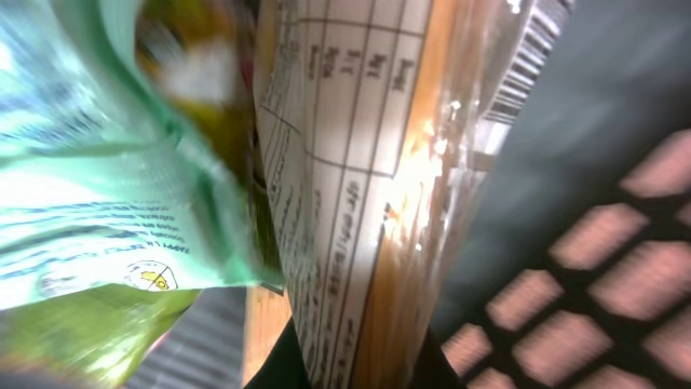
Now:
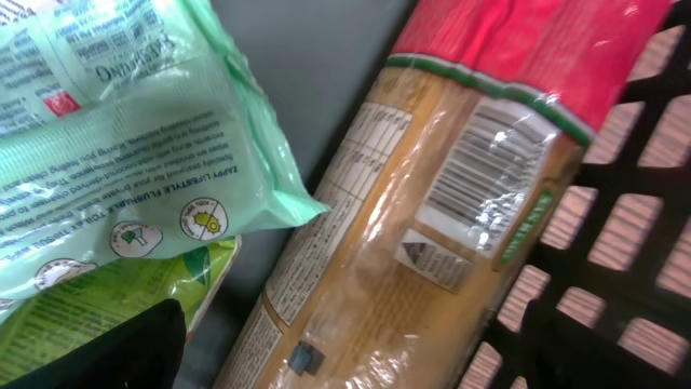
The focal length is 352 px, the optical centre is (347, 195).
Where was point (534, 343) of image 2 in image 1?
on the gripper
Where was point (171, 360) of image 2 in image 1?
on the gripper
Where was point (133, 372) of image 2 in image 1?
on the gripper
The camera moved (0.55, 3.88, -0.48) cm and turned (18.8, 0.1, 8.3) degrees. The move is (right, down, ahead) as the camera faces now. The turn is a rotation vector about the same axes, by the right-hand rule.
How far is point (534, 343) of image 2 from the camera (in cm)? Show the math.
Match in image 1: it moves with the camera, so can't triangulate
Depth ≈ 7.8 cm
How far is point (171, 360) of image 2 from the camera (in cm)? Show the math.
Match in image 1: it moves with the camera, so can't triangulate
Depth ≈ 8.9 cm
